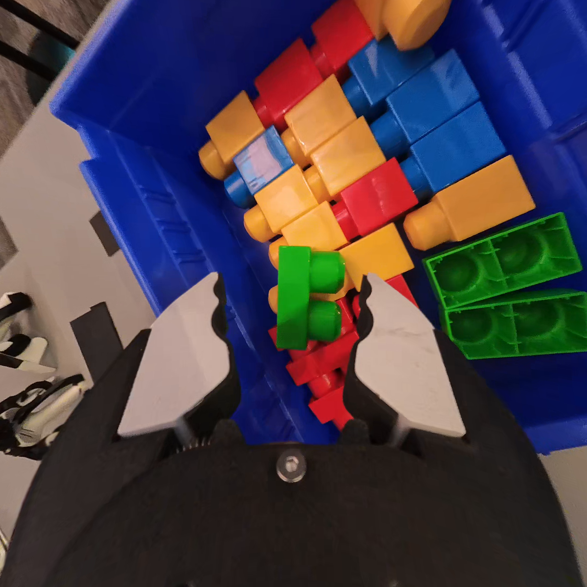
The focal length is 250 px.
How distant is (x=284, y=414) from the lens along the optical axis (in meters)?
0.18

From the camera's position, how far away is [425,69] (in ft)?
0.45

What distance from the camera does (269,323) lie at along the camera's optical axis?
0.21m

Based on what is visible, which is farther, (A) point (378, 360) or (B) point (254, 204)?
(B) point (254, 204)

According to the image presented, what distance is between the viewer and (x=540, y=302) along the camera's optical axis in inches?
6.00

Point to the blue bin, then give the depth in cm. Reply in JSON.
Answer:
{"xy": [152, 105], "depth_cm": 15.4}

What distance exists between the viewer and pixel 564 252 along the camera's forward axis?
13.0 centimetres

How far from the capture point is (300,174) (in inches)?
6.54

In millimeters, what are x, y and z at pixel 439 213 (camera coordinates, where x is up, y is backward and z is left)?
(48, -148, -88)

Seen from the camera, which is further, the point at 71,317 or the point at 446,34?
the point at 71,317

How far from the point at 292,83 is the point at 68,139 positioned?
0.27 metres

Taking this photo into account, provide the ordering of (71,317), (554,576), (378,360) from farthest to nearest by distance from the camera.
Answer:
(71,317) > (378,360) > (554,576)

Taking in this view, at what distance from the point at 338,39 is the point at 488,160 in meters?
0.11

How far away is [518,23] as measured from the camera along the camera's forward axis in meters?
0.10

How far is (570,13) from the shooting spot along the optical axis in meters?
0.09

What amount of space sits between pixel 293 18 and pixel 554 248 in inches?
7.83

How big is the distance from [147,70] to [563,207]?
0.760 ft

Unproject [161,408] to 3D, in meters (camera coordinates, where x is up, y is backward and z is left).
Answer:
(-0.029, -0.063, 0.034)
